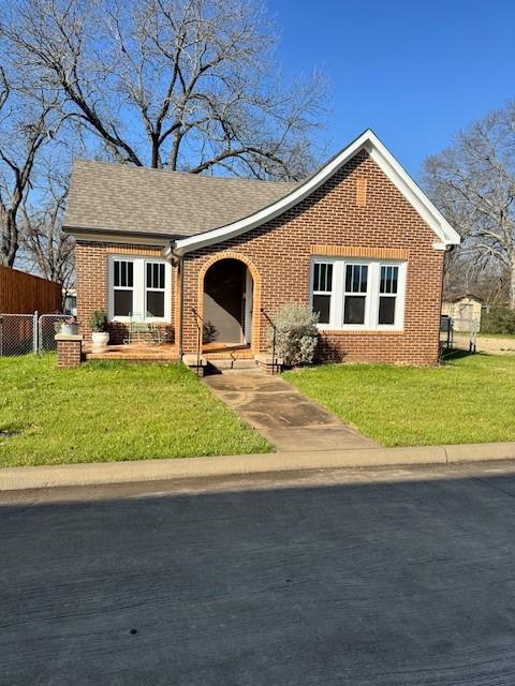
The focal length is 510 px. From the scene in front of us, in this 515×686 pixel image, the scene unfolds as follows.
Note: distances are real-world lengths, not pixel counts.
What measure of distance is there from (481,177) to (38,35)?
123 feet

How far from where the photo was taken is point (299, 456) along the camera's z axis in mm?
5789

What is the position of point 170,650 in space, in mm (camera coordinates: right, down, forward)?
(-453, 1592, 2650)

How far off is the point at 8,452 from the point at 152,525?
7.51ft

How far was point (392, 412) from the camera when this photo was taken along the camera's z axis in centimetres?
799

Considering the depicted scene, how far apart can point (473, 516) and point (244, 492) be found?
2063mm

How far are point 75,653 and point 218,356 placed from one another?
9679 mm

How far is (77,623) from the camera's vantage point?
2855 millimetres

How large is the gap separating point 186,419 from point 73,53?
2745cm

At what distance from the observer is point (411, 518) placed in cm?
438

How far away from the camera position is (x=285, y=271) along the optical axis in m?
12.4

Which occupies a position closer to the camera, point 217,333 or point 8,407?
point 8,407

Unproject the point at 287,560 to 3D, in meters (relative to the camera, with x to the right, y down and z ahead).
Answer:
(0.21, 1.53, 3.60)

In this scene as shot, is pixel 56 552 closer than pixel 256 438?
Yes

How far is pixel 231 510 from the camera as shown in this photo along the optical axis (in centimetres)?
445

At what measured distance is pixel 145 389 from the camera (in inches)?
362

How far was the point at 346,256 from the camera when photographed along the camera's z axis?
12773 millimetres

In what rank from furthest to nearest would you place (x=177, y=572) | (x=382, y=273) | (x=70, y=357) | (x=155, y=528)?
(x=382, y=273) > (x=70, y=357) > (x=155, y=528) > (x=177, y=572)

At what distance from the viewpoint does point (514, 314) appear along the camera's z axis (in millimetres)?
37469

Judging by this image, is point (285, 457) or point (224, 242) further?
point (224, 242)

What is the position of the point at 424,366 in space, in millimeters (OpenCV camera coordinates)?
(4350, 601, 13344)

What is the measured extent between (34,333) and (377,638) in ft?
41.3

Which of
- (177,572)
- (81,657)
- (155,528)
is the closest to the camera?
(81,657)
